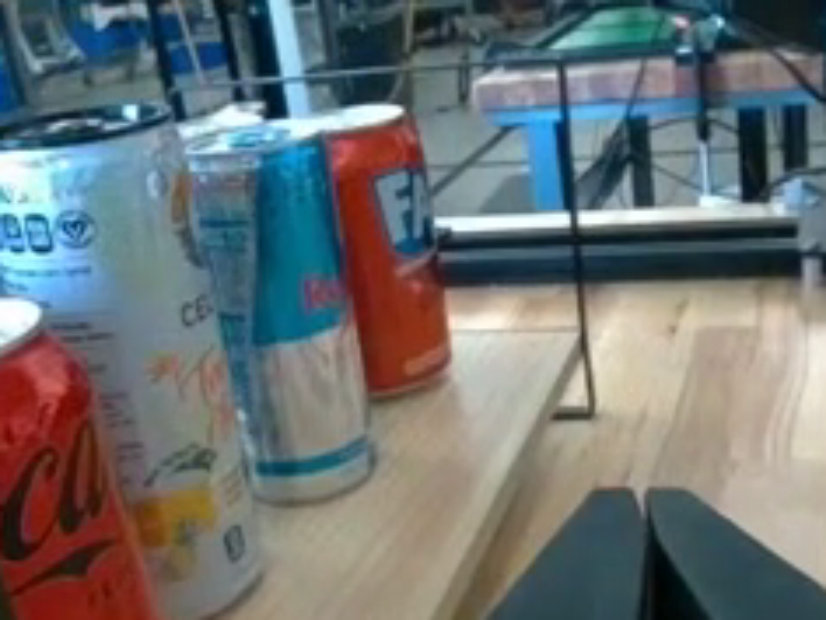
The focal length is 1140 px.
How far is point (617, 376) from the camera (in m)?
0.623
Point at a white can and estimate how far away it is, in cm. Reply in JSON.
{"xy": [89, 190], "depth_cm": 30.0}
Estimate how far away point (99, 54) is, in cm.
446.4
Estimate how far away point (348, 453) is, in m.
0.428
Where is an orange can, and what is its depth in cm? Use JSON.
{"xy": [376, 155], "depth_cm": 47.1}
